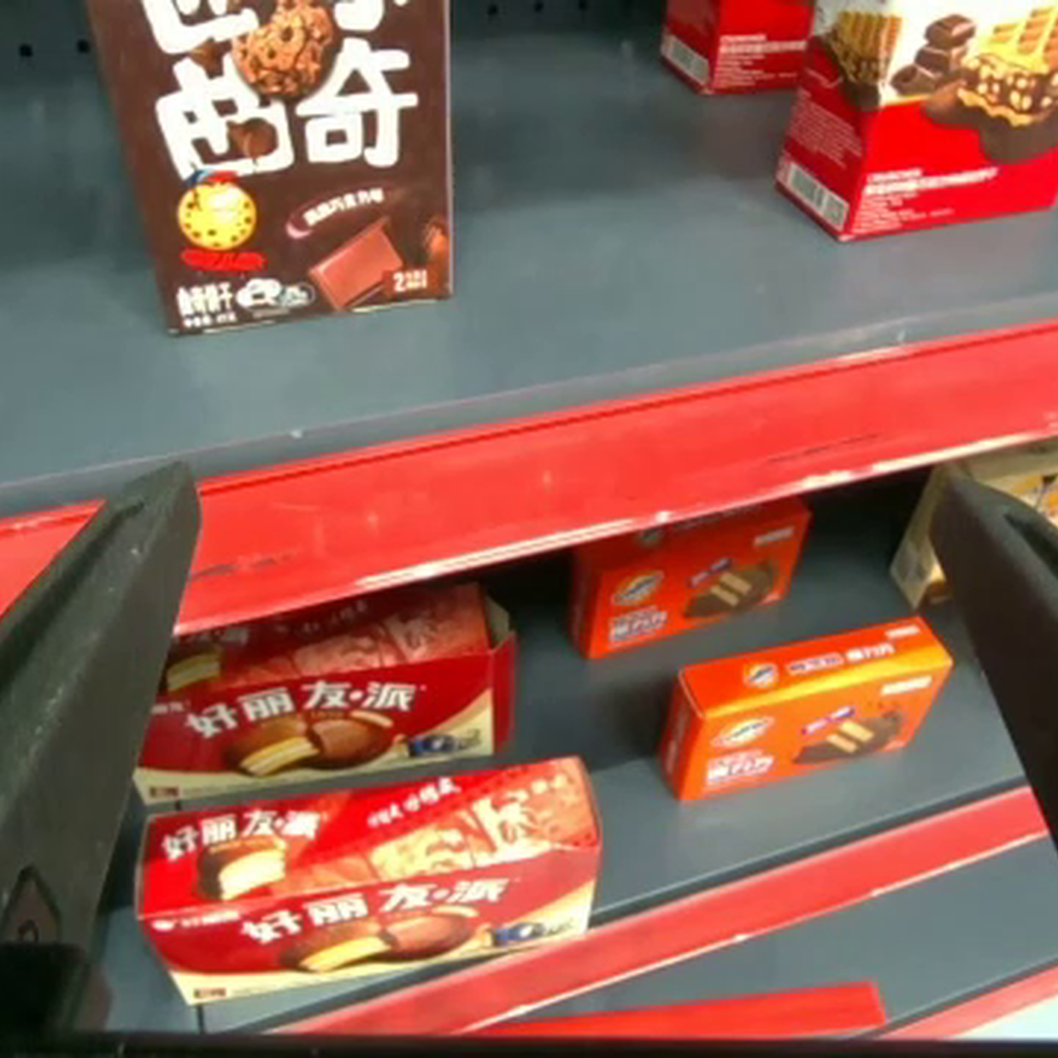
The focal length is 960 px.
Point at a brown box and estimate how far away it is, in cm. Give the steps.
Position in the image: (277, 92)
Opposite edges: (130, 166), (447, 160)
Size in the image = √((447 − 130)² + (166 − 160)²) = 317 px
Physical size ≈ 8.9 cm
Distance = focal length × physical size / size in the image = 960 × 8.9 / 317 = 27.0 cm
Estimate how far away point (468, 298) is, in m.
0.320
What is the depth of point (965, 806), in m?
0.646
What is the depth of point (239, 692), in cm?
58.4
